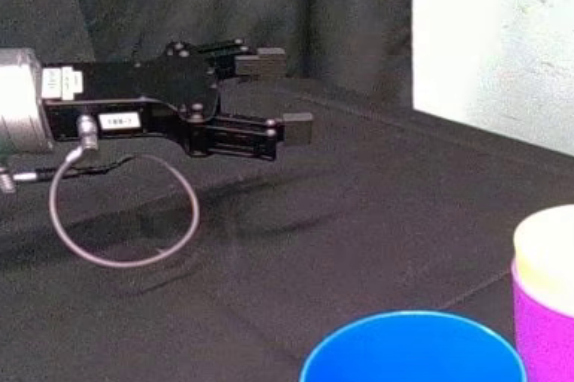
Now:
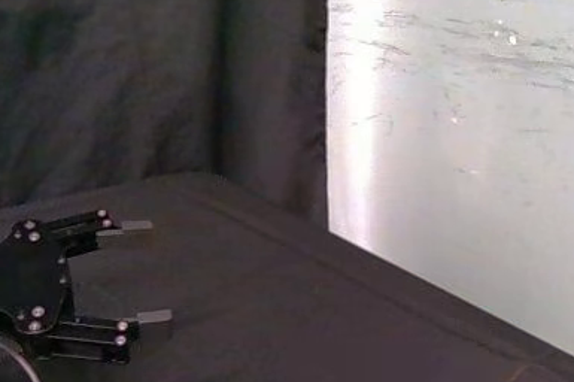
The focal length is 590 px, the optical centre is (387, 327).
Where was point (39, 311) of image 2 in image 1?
[198, 106]
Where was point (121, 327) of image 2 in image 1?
[270, 123]
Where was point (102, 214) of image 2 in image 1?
[238, 42]
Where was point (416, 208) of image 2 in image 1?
[501, 112]
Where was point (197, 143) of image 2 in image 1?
[289, 48]
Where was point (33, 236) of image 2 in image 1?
[183, 53]
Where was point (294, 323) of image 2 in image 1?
[404, 173]
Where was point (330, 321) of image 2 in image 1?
[438, 172]
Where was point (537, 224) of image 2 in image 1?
out of view
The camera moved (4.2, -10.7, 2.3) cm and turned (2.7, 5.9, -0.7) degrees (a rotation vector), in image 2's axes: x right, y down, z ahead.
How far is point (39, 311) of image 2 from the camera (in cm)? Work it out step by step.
In image 1: (198, 106)
Lens distortion: small
With the camera's turn undone = (198, 106) rotated by (-2.7, -5.9, 0.7) degrees = (135, 127)
Disparity in y = 127 - 311 = -184 px
Pixels from centre = 127 - 327 = -200 px
Depth = (focal length * move down - pixels from centre * move ahead) / disparity = (590 * (-10.7) - (-200) * 2.3) / (-184) = (-6313 - (-460)) / (-184) = -5853 / (-184) = 31.8 cm
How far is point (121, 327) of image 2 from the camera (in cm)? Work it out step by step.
In image 1: (270, 123)
Lens distortion: small
With the camera's turn undone = (270, 123) rotated by (-2.7, -5.9, 0.7) degrees = (210, 147)
Disparity in y = 147 - 327 = -180 px
Pixels from centre = 147 - 327 = -180 px
Depth = (focal length * move down - pixels from centre * move ahead) / disparity = (590 * (-10.7) - (-180) * 2.3) / (-180) = (-6313 - (-414)) / (-180) = -5899 / (-180) = 32.8 cm
